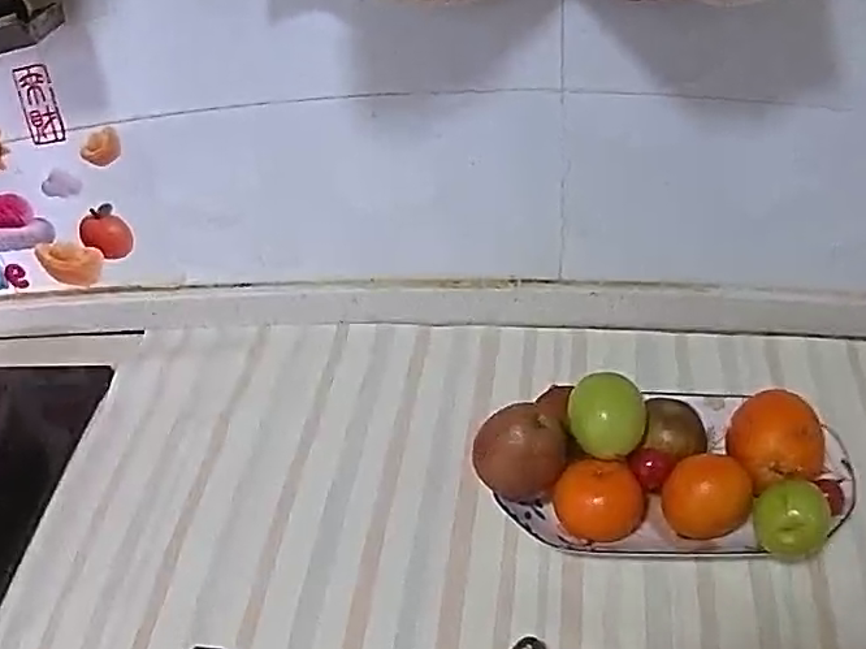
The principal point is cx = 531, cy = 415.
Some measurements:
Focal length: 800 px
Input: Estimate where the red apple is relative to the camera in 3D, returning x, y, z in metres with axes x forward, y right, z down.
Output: (0.542, -0.016, 0.015)
